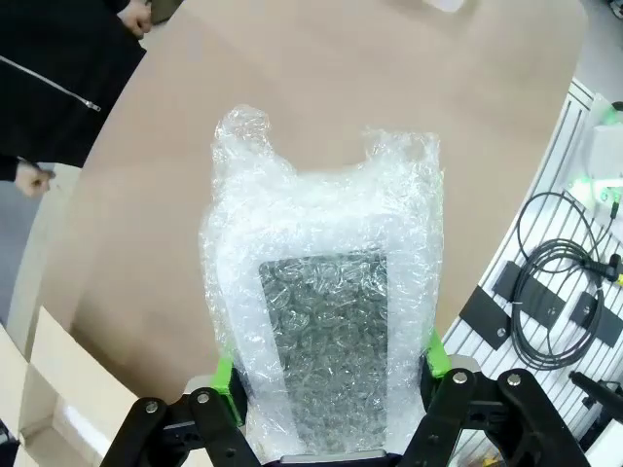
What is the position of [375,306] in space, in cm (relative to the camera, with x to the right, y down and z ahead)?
(1.9, 1.9, 11.3)

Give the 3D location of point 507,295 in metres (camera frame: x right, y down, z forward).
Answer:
(0.331, 0.081, 0.548)

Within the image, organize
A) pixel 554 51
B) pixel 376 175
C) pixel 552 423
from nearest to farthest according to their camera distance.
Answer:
pixel 552 423 → pixel 376 175 → pixel 554 51

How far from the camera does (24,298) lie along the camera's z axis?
143.8 cm

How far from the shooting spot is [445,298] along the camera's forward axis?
0.437 m

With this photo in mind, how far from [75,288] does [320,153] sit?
1.468 feet

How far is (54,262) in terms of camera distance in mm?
486

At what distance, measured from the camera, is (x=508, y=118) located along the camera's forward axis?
0.415m

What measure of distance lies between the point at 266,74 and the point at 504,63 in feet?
1.131

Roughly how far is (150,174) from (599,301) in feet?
2.666

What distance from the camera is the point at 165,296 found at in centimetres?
46.9

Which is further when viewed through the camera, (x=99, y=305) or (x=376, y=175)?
(x=99, y=305)

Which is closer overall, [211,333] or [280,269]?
[280,269]

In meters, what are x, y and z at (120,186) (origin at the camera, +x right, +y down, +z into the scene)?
(-0.298, -0.094, 0.467)

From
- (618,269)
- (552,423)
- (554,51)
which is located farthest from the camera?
(618,269)

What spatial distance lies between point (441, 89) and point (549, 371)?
54.9 centimetres

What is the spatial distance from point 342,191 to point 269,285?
37 mm

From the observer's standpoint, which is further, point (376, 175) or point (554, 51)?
point (554, 51)

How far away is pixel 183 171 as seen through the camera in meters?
0.457

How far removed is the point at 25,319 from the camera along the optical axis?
1434 mm

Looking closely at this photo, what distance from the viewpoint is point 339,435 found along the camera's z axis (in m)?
0.134

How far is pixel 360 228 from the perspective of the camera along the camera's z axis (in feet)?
0.340

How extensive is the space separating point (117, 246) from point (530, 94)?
0.651 m
